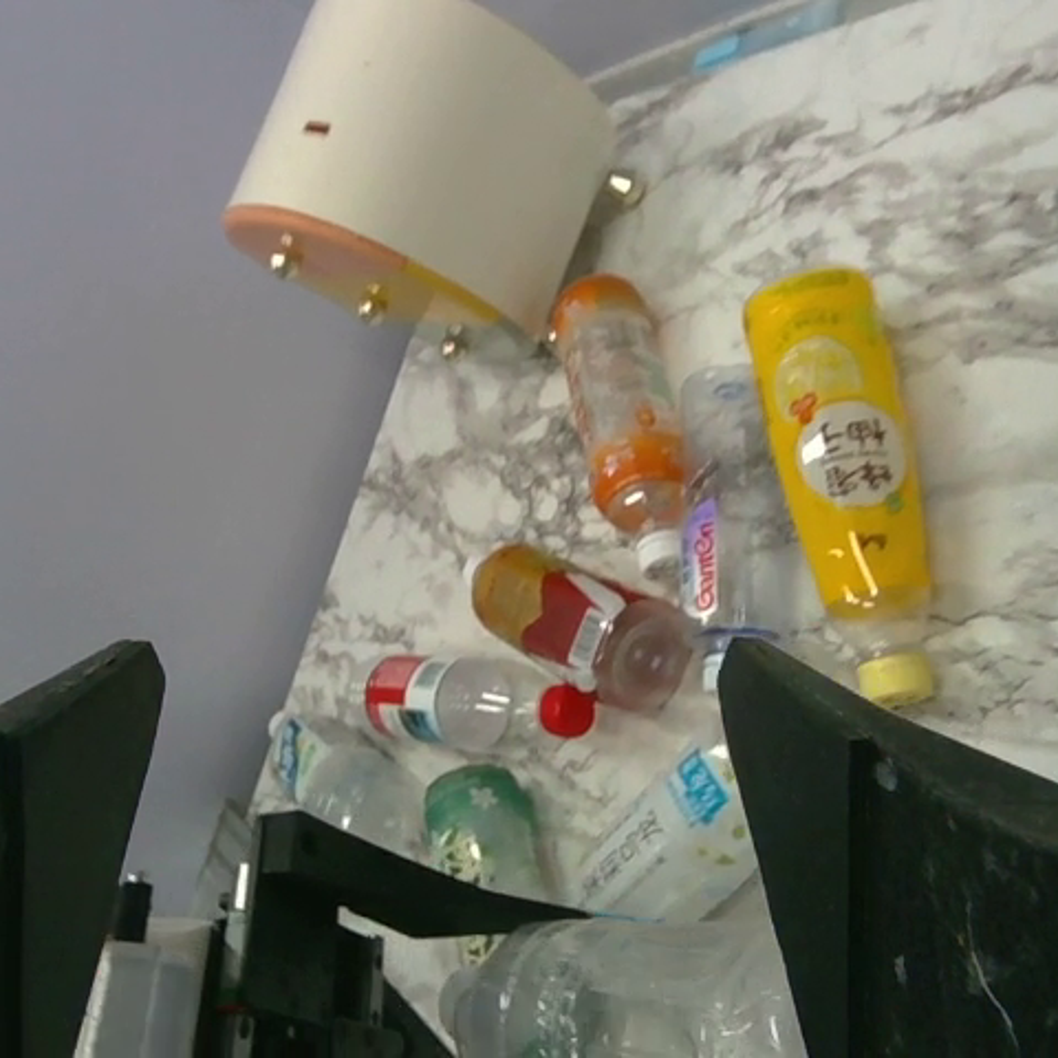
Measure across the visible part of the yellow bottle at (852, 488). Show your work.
True span ≈ 5.9 cm
Opposite edges: (789, 503), (918, 474)
Apparent span = √((918 − 789)² + (503 − 474)²) = 132 px
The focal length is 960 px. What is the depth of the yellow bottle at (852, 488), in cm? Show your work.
Distance = focal length × true span ÷ apparent span = 960 × 5.9 ÷ 132 = 42.9 cm
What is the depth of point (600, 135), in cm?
67.1
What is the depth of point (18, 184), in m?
0.777
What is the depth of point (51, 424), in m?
0.816
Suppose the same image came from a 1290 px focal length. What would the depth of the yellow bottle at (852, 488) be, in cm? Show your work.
Distance = focal length × true span ÷ apparent span = 1290 × 5.9 ÷ 132 = 57.7 cm
